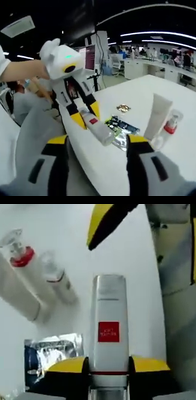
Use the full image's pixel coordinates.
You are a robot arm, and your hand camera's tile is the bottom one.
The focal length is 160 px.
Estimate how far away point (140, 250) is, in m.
0.38
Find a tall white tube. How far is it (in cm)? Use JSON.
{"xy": [3, 279], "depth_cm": 19.1}
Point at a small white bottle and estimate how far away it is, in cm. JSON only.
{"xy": [55, 275], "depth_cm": 24.1}
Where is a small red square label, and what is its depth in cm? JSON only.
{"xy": [108, 326], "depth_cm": 11.4}
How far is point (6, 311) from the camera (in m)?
0.33
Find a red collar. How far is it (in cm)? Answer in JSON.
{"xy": [20, 261], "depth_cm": 22.4}
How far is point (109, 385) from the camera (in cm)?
9.3
